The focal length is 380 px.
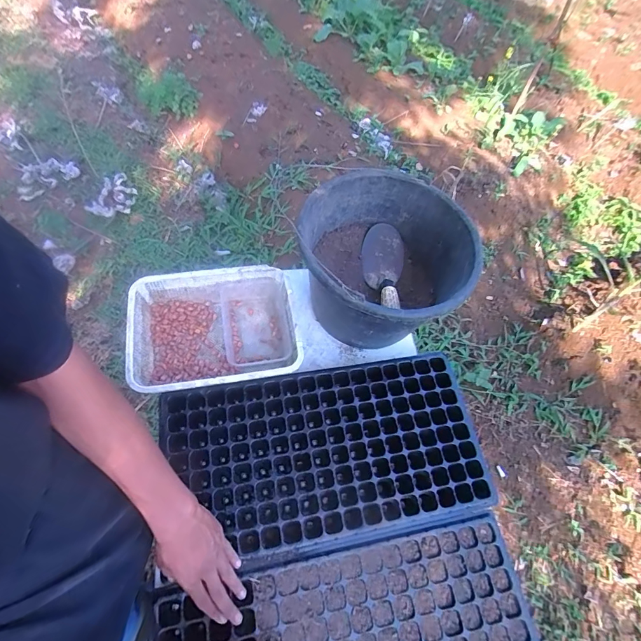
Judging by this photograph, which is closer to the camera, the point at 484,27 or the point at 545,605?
the point at 545,605

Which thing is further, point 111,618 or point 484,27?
point 484,27

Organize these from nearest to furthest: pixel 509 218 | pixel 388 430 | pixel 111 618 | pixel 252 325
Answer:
pixel 111 618, pixel 388 430, pixel 252 325, pixel 509 218

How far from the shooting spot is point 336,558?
0.548 meters

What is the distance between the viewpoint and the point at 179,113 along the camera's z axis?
73.04 inches

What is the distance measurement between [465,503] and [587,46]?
2.540 meters

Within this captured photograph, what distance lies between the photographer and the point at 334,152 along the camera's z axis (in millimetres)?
1821

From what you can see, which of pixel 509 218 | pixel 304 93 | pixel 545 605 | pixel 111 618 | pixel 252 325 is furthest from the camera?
pixel 304 93

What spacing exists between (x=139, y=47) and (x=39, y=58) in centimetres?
48.1

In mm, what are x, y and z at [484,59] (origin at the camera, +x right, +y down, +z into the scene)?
(876, -1392, 2011)

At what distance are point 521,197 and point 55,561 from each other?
1.997 metres

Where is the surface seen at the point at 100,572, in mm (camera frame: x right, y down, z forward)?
(-221, 254, 380)

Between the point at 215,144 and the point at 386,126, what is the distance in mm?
922

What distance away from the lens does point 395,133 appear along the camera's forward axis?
2.029 meters

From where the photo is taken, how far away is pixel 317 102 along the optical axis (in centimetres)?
194.0

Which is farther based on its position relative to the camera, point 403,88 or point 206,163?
point 403,88

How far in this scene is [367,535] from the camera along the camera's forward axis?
1.853ft

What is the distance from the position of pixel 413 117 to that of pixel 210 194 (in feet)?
3.709

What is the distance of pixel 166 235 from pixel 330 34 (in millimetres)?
1535

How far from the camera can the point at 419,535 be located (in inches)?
22.60

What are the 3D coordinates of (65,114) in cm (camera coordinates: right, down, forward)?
(-121.4, -97.8, 179.3)

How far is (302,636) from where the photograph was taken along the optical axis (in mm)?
502

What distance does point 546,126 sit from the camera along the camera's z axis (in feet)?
5.916
